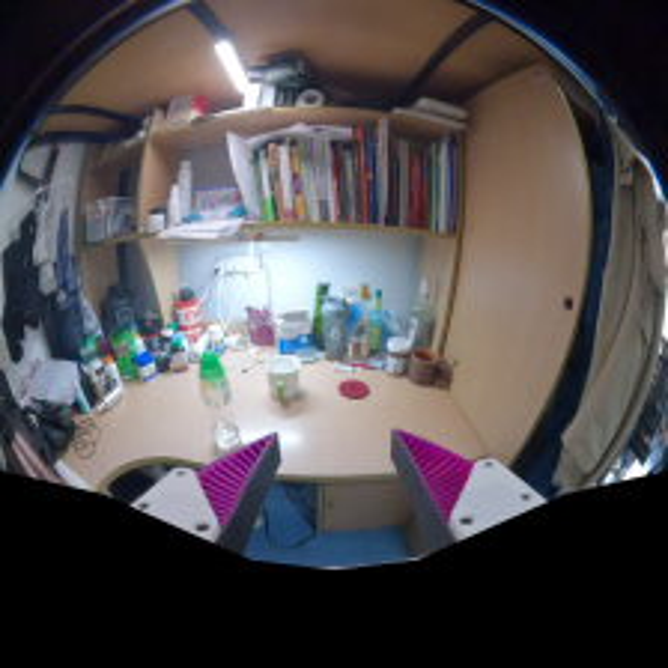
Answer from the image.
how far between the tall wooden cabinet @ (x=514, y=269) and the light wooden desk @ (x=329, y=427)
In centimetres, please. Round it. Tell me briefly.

Around 57 cm.

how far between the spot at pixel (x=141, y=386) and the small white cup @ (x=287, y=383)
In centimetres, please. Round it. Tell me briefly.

Around 50 cm.

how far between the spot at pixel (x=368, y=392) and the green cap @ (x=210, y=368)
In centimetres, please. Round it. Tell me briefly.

Around 47 cm.

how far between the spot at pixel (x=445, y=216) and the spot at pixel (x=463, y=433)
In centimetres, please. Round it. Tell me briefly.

Around 61 cm.

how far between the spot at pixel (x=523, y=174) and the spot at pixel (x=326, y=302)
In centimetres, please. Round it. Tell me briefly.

Around 70 cm.

